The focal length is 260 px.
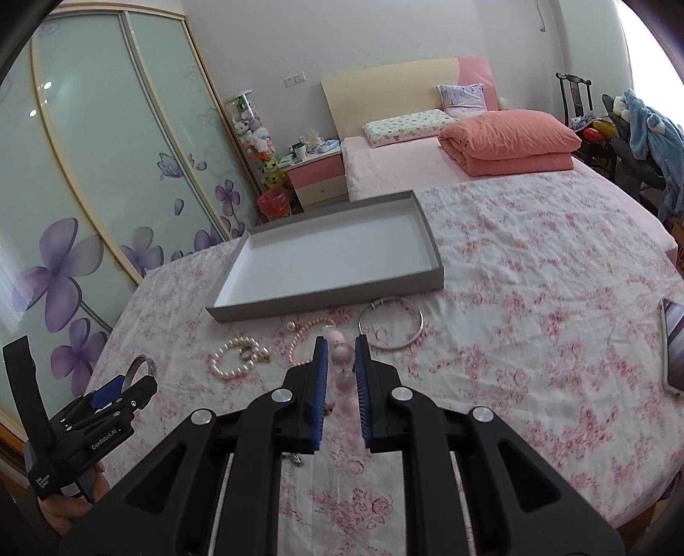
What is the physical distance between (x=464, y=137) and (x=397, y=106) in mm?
1119

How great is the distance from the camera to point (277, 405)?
66 millimetres

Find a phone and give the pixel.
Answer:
(673, 342)

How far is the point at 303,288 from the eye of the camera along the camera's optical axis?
0.372m

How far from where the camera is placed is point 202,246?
4.845 feet

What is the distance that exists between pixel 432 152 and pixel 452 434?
64.00 inches

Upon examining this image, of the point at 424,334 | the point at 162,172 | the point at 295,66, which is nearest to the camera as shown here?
the point at 424,334

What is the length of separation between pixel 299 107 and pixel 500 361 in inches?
91.58

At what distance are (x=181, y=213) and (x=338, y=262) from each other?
4.473 ft

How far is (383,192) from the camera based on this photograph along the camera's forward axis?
1181 mm

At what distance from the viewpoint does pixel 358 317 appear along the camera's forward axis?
0.307 metres

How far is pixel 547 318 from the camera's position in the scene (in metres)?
0.220

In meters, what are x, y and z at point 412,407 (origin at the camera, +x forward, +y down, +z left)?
(0.064, 0.035, -0.019)

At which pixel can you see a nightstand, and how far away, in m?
[316,175], 1.969 m

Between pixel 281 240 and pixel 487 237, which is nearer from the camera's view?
pixel 487 237

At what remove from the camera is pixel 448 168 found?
120.1cm

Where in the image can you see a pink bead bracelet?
(342,357)

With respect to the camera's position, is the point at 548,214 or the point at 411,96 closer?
the point at 548,214

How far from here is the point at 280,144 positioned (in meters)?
2.101

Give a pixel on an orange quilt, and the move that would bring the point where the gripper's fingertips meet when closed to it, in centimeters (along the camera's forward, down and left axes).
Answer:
[508,141], offset (77.4, -65.4, -75.7)

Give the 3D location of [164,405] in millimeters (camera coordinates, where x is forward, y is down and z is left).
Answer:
(280, 181, 252)
